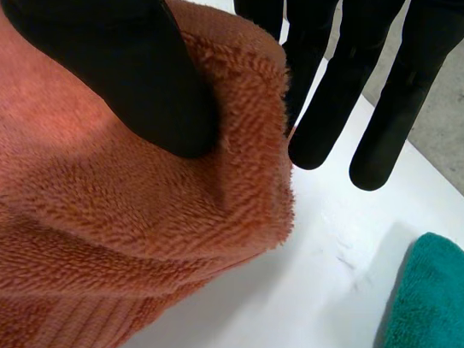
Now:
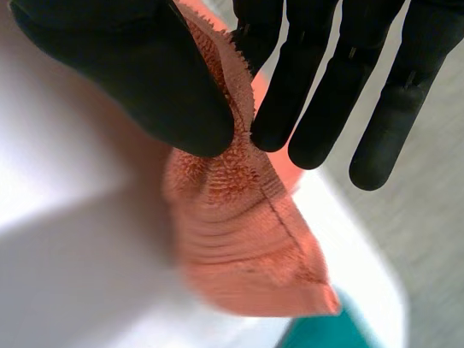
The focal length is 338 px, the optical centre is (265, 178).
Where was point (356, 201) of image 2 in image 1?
[437, 149]
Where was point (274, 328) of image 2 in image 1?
[385, 277]
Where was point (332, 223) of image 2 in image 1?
[416, 175]
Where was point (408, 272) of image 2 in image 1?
out of view
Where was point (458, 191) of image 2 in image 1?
out of view
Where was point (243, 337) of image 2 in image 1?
[357, 286]
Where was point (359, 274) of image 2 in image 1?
[455, 223]
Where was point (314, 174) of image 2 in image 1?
hidden
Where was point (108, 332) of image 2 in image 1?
[234, 285]
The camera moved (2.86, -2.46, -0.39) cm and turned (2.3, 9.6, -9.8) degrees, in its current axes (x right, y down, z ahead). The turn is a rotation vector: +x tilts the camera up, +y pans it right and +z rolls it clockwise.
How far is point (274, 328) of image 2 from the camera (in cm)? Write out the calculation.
Match in image 1: (385, 277)
Lens distortion: small
With the camera's turn undone = (385, 277) rotated by (-2.3, -9.6, 9.8) degrees = (307, 301)
Parallax in x = 307 - 274 = 33 px
Pixels from centre = 307 - 265 = 42 px
Depth = (focal length × move right - pixels from centre × move ahead) / parallax = (338 × 2.86 - 42 × (-0.39)) / 33 = (966.68 - (-16.38)) / 33 = 983.06 / 33 = 29.8 cm
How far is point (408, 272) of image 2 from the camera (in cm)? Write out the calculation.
Match in image 1: out of view, so can't triangulate
Depth by eye ≈ 60.6 cm
